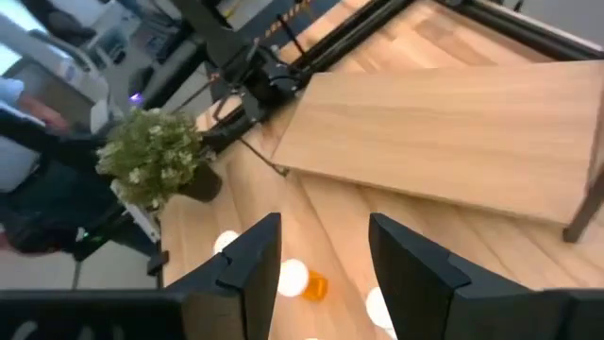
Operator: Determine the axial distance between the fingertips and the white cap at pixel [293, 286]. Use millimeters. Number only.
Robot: 201
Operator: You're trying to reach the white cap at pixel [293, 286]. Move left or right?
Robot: left
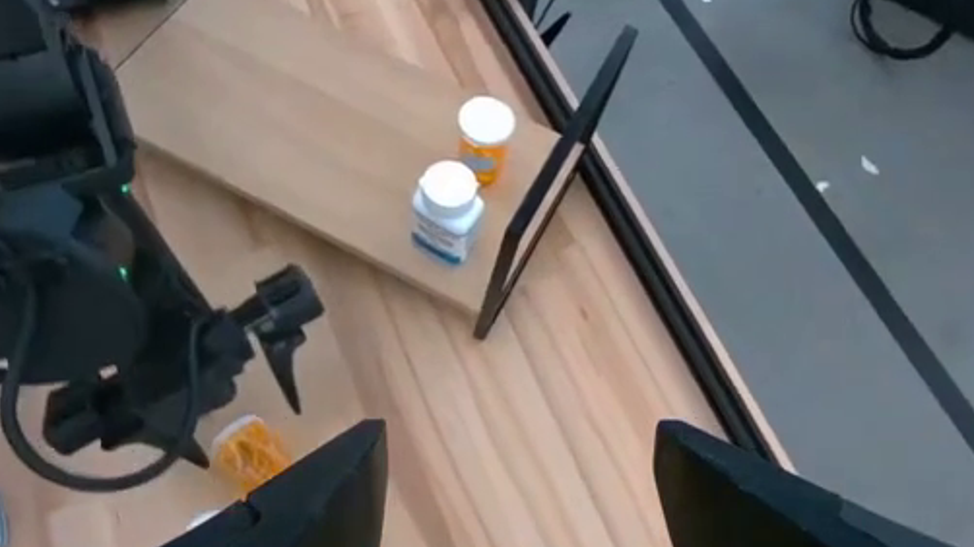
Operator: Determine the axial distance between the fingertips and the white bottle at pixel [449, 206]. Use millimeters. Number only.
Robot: 353
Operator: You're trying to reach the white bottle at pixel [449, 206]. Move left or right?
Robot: left
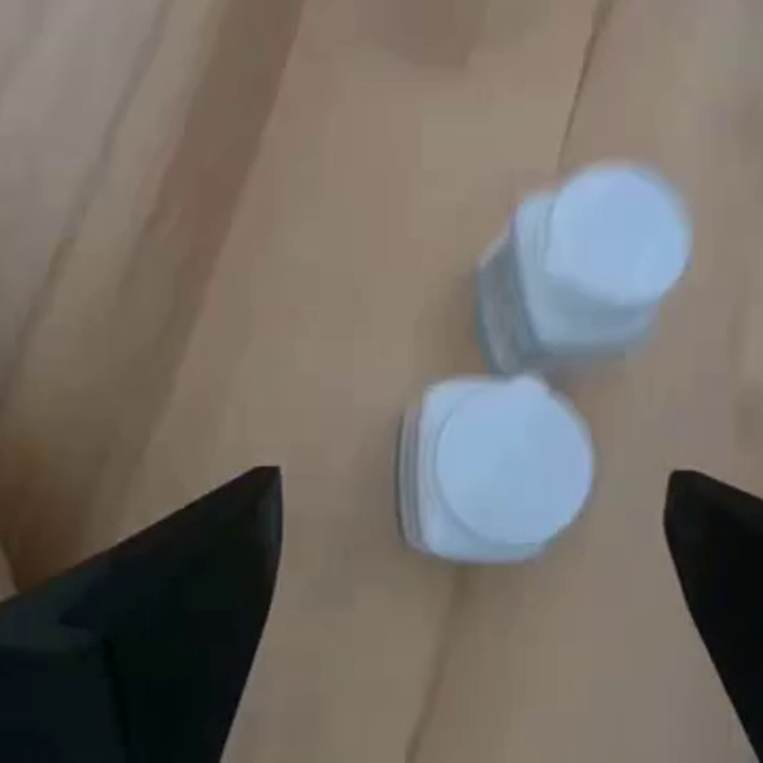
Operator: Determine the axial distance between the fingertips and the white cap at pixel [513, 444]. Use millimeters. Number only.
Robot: 55
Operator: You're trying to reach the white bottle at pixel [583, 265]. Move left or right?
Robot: right
